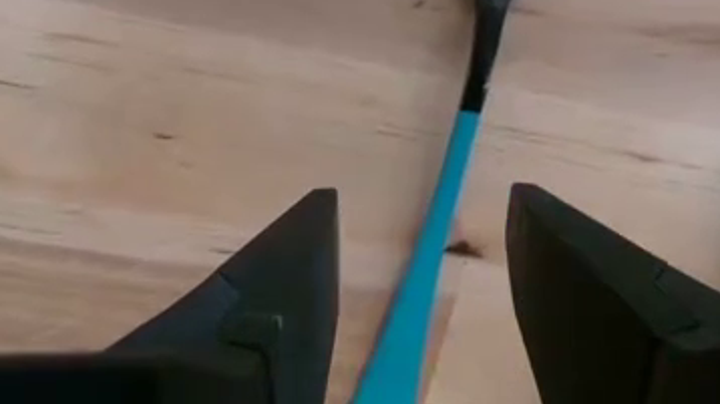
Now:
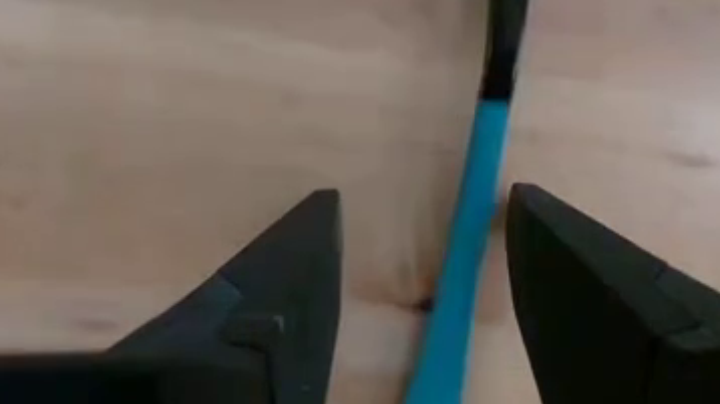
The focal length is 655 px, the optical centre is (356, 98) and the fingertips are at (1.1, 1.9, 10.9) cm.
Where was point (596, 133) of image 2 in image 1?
[568, 134]
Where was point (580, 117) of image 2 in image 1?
[556, 122]
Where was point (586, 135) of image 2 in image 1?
[560, 135]
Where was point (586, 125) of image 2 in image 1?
[561, 128]
